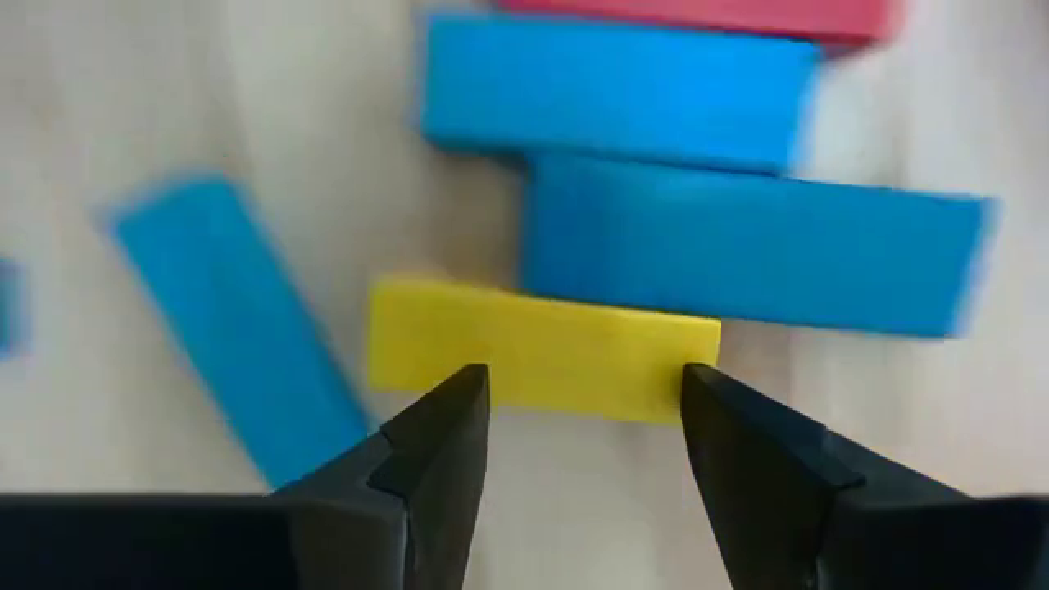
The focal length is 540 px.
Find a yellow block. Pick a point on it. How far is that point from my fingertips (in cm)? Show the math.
Where the fingertips would meet: pixel (585, 388), depth ≈ 10.9 cm
Yellow block: pixel (541, 344), depth ≈ 11.1 cm
Ahead = object depth - fingertip depth = 11.1 - 10.9 = 0.2 cm
Right of the fingertips ≈ -0.9 cm
Down from the fingertips ≈ -0.9 cm
Straight-line distance = sqrt(ahead^2 + right^2 + down^2) = sqrt(0.2^2 + (-0.9)^2 + (-0.9)^2) = 1.3 cm
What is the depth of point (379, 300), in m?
0.111
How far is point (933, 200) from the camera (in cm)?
10.2
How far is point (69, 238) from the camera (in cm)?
13.1
